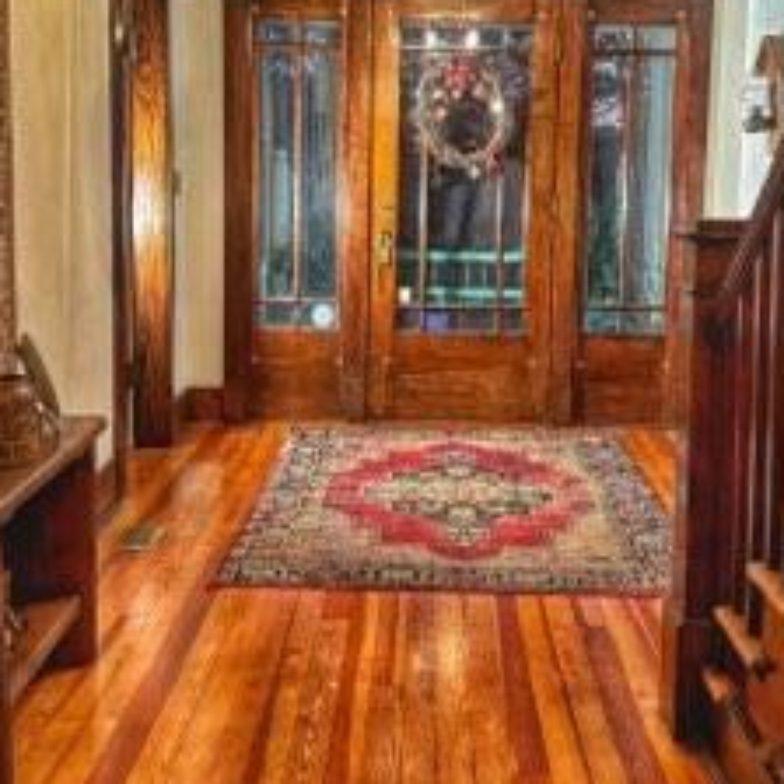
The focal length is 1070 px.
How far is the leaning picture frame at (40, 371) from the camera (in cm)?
278.5
